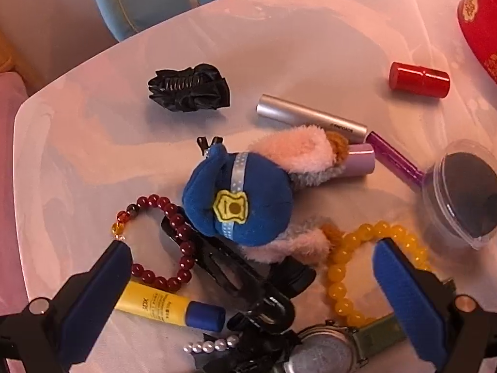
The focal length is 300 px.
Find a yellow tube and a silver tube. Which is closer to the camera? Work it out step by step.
Yellow tube: pixel (167, 308), depth ~ 16.5 cm
Silver tube: pixel (310, 116), depth ~ 21.7 cm
Comparison: 16.5 < 21.7
Closer to the camera: yellow tube
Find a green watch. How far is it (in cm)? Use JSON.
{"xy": [317, 358], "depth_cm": 14.5}
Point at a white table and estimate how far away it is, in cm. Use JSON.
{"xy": [302, 32], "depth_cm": 27.7}
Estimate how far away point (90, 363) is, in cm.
16.2
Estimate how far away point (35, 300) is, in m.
0.064
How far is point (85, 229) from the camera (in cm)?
21.0
